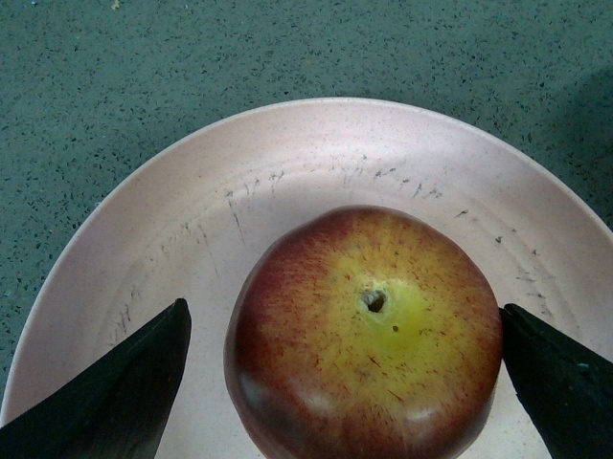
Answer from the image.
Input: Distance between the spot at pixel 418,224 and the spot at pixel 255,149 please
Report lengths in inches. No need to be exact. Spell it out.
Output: Four inches
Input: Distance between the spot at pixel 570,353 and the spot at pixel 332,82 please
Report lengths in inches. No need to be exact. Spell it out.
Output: Seven inches
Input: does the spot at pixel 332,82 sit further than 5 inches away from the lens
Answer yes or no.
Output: Yes
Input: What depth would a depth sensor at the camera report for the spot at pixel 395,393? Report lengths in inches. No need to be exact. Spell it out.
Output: Three inches
